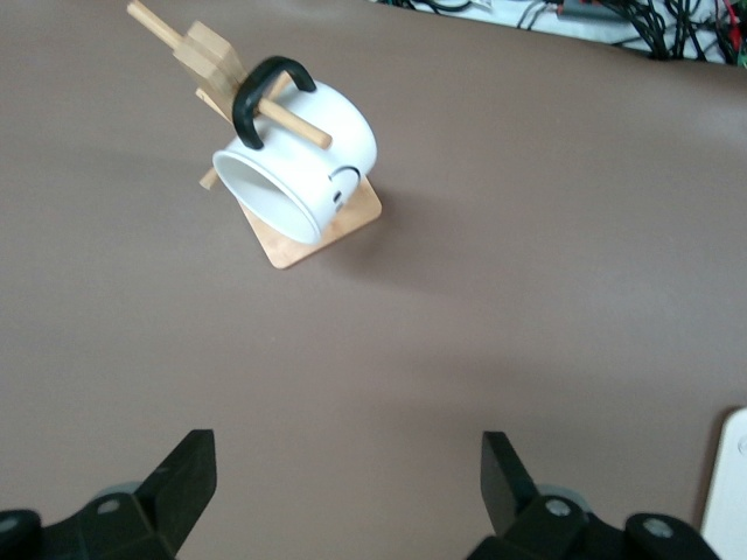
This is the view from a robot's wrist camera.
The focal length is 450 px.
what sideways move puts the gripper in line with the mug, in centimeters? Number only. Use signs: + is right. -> -4
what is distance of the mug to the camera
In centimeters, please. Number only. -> 30
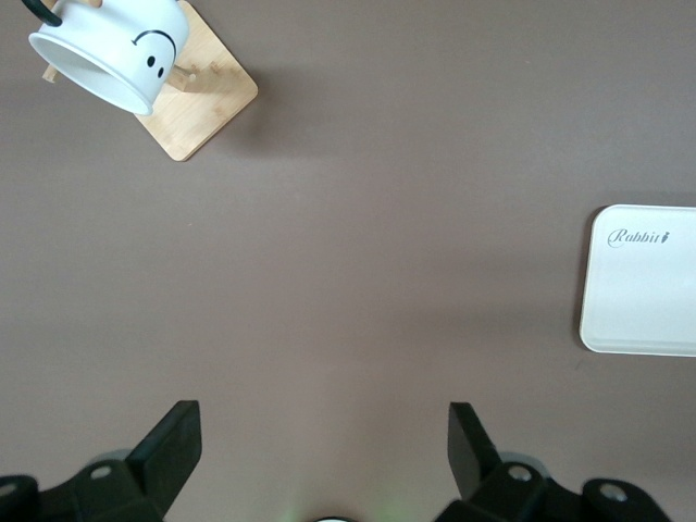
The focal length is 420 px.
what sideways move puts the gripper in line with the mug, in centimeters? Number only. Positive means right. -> -17
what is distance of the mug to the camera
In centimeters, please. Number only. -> 32
